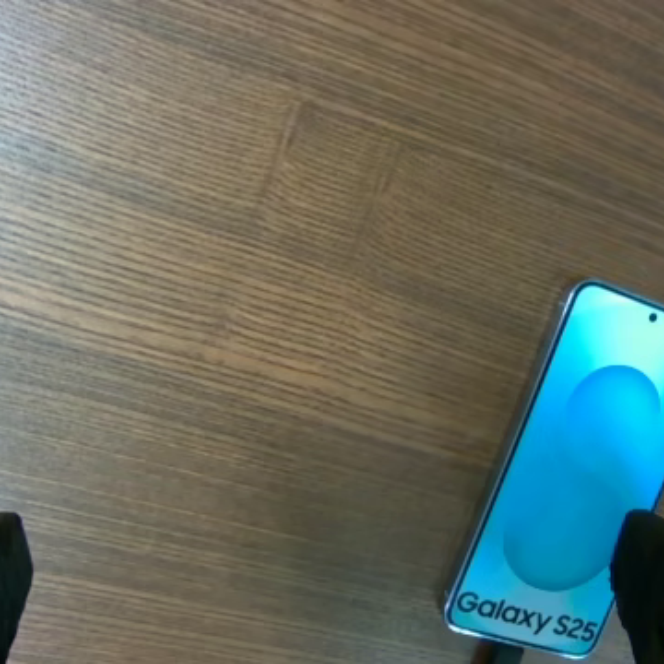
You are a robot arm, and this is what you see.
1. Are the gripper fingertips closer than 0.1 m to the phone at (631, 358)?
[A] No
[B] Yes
A
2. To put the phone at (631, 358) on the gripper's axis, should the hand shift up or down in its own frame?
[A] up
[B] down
B
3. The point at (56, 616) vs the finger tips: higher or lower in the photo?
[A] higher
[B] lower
B
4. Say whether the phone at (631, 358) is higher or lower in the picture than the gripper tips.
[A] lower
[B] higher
B
